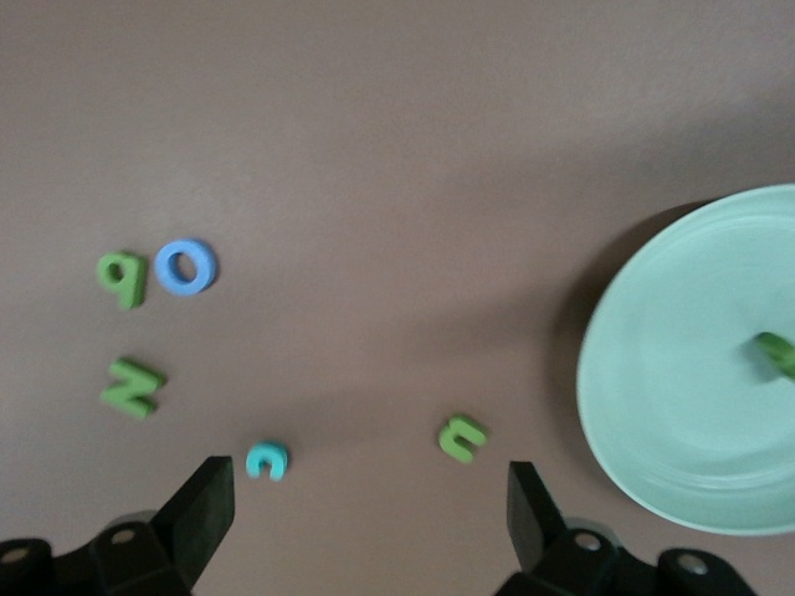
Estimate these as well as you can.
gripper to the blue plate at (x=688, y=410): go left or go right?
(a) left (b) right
(b) right
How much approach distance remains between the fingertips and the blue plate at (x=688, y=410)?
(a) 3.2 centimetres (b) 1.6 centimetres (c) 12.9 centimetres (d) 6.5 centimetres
(c) 12.9 centimetres
